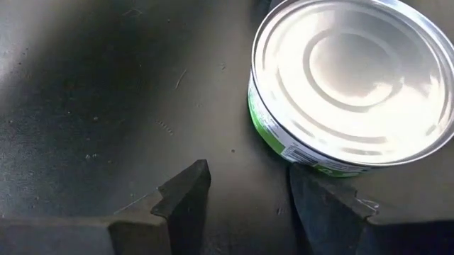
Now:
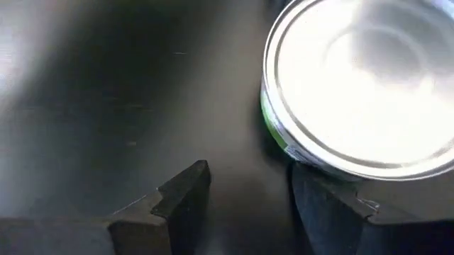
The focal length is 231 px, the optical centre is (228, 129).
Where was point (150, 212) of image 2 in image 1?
on the gripper
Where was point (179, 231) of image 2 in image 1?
on the gripper
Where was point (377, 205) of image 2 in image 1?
on the gripper
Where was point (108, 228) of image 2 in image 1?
on the gripper
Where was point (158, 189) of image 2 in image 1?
on the gripper
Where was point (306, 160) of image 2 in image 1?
on the gripper
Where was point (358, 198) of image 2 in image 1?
on the gripper
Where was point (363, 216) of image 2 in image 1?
on the gripper
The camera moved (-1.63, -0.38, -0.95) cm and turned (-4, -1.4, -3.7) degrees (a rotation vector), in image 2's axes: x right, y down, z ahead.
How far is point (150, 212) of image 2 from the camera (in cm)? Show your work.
Same point in image 1: it moves with the camera, so can't triangulate
Depth by eye ≈ 6.0 cm
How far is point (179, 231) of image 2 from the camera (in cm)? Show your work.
Same point in image 1: it moves with the camera, so can't triangulate
Depth by eye ≈ 6.3 cm
